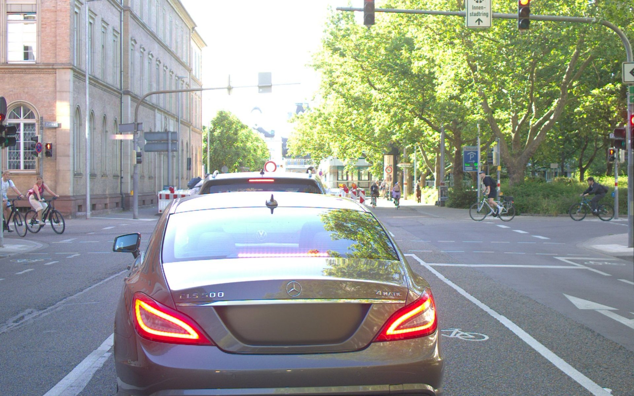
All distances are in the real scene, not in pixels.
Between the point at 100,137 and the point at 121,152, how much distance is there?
161 inches

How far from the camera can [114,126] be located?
52.7m

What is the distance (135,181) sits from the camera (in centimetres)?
5676

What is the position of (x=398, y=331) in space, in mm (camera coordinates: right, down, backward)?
(432, 702, -5832)

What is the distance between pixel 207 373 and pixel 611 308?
947 cm

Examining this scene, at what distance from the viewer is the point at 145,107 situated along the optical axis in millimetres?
59353

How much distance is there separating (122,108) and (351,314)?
49.3 m

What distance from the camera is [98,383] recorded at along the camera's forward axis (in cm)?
857

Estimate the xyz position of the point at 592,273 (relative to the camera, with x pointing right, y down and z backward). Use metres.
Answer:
(4.87, 1.38, -19.84)

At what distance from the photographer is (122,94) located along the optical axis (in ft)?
177

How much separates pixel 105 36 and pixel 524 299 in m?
37.9

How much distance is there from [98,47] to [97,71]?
0.98 m

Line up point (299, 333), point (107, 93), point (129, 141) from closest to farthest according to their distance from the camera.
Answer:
1. point (299, 333)
2. point (107, 93)
3. point (129, 141)

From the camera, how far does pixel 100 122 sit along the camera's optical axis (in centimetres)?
4971

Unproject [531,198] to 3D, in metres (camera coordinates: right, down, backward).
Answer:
(9.72, 0.21, -50.84)

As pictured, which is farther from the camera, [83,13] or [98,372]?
[83,13]

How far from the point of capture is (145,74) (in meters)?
59.5

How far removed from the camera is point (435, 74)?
6496 centimetres

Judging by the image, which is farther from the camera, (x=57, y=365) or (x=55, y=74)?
(x=55, y=74)

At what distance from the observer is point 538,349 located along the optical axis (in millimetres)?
10510

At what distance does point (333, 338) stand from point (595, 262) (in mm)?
17513

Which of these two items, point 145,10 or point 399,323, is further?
point 145,10

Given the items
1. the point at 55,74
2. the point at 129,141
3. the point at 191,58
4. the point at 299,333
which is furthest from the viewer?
the point at 191,58
